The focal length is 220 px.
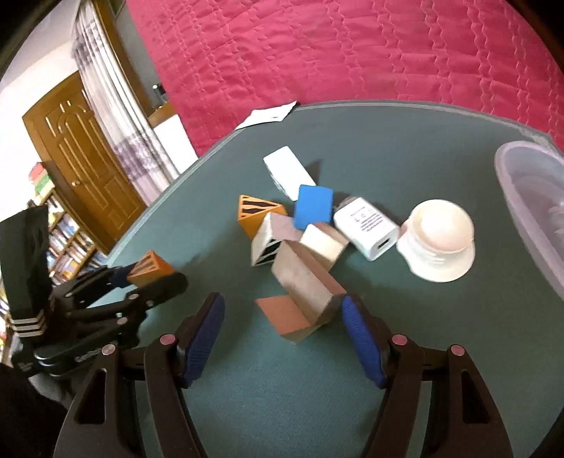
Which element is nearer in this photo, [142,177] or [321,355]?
[321,355]

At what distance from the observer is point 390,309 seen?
0.121 meters

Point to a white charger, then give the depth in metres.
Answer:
(367,229), 0.142 metres

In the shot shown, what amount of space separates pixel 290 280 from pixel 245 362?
6.6cm

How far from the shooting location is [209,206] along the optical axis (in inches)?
11.10

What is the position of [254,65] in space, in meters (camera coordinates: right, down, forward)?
(-0.075, -0.458, 0.437)

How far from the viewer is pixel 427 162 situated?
0.195 metres

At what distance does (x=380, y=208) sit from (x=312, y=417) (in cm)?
17.0

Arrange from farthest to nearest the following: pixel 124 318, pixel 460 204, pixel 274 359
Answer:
1. pixel 460 204
2. pixel 274 359
3. pixel 124 318

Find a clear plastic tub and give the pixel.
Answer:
[525,197]

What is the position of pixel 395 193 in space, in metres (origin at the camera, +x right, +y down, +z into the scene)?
(0.107, -0.043, 0.183)

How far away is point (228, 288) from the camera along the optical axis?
17.8cm

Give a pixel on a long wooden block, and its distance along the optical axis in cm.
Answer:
[303,282], 12.5 cm

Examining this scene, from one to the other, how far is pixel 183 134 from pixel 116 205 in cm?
118.3

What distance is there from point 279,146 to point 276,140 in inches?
1.21

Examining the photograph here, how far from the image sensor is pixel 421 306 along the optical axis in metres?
0.113

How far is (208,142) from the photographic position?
77.0 centimetres

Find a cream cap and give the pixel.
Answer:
(439, 243)

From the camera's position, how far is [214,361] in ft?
0.449

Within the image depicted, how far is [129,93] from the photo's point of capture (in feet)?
3.721

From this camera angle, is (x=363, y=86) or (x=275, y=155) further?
(x=363, y=86)
